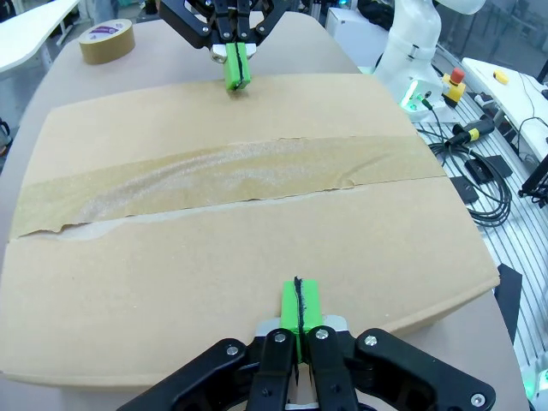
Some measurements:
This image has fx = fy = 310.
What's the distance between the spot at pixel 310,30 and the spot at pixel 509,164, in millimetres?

596 mm

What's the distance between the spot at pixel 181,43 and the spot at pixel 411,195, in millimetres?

517 mm

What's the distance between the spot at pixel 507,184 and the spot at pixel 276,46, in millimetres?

609 mm

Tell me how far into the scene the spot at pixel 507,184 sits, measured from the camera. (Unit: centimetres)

59.1 cm

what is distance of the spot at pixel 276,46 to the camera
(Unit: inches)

20.7 in

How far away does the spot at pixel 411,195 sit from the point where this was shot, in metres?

0.201 m

